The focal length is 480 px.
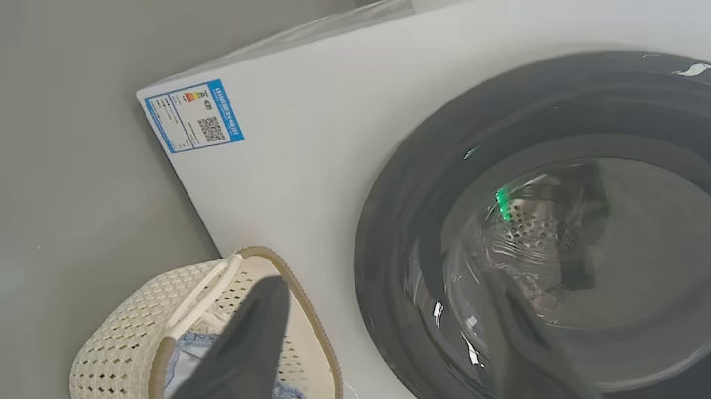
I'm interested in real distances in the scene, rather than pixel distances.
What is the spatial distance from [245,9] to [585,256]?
0.602 metres

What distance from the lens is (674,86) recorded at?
339mm

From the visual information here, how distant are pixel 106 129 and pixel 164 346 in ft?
0.813

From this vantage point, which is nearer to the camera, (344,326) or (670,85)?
(670,85)

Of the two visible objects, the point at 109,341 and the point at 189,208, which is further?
the point at 189,208

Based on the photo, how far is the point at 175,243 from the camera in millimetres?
583

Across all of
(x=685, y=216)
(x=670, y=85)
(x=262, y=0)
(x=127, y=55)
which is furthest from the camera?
(x=262, y=0)

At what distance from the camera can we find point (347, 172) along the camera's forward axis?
494 mm

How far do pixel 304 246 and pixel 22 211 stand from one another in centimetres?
26.6

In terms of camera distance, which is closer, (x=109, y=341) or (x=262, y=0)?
(x=109, y=341)

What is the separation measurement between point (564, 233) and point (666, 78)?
0.215m

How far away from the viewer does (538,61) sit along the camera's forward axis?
363 millimetres

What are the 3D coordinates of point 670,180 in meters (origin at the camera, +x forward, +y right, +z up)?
(0.421, 0.290, 0.017)

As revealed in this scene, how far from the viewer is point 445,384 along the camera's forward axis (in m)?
0.559

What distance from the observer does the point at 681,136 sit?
0.368 m

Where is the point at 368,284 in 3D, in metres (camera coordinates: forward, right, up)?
(0.521, 0.015, -0.092)

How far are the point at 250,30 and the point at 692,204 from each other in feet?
2.105

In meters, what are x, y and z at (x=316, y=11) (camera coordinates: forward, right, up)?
(0.926, -0.072, 0.359)

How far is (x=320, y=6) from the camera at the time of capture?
93.6 cm

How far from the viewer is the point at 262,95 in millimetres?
482

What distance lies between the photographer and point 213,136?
0.524m

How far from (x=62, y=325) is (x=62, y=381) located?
0.164 feet

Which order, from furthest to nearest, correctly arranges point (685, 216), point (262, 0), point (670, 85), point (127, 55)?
point (262, 0)
point (127, 55)
point (685, 216)
point (670, 85)
